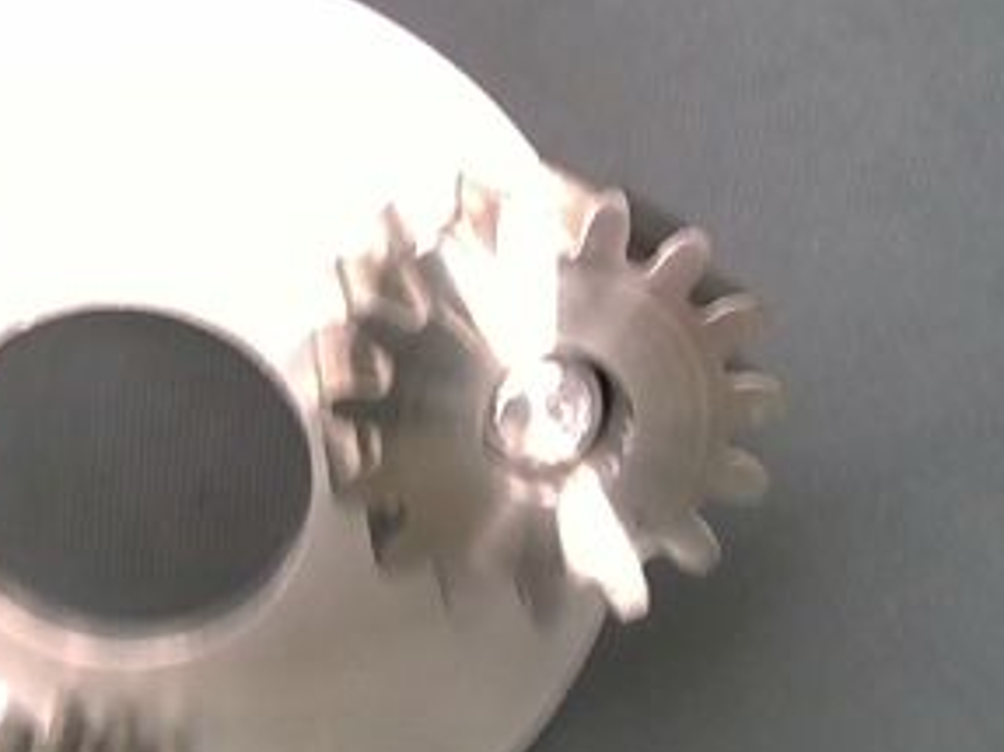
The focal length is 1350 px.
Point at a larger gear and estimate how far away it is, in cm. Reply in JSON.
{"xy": [550, 421], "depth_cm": 14.8}
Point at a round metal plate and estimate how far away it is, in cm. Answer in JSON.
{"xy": [152, 106], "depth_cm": 16.9}
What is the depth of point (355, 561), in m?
0.189
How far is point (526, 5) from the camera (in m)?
0.173
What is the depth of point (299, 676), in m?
0.194
